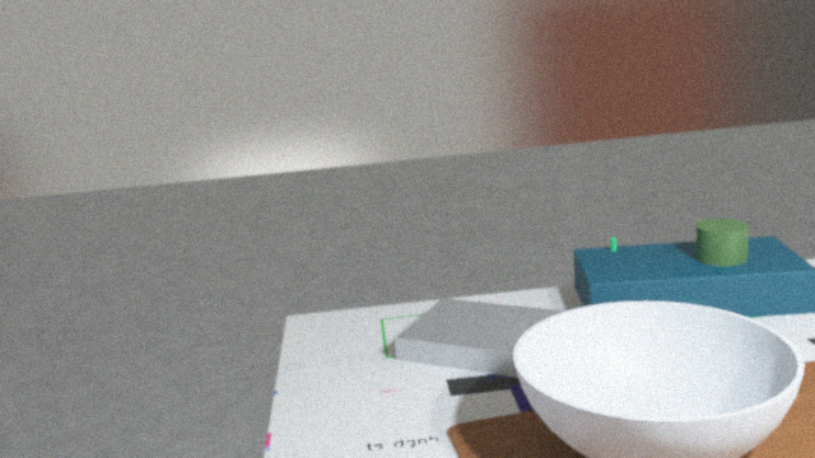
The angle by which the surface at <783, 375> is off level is 69°.
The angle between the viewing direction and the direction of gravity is 74°.
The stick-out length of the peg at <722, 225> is 3.2 centimeters.
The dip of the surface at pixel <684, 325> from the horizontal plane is 72°.
